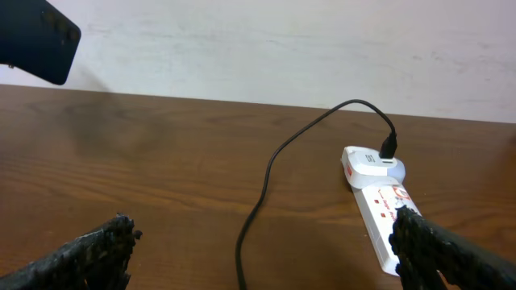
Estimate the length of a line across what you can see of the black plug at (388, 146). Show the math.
Real size: about 3.4 cm
Opposite edges: (385, 158), (393, 132)
Size in the image = sqrt((393 - 385)^2 + (158 - 132)^2) = 27 px
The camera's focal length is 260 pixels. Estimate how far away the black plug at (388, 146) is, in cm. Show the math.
Depth = focal length * real size / size in the image = 260 * 3.4 / 27 = 32.7 cm
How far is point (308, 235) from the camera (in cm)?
29.7
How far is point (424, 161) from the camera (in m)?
0.439
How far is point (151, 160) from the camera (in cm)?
40.8
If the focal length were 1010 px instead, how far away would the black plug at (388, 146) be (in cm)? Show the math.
Depth = focal length * real size / size in the image = 1010 * 3.4 / 27 = 127.2 cm
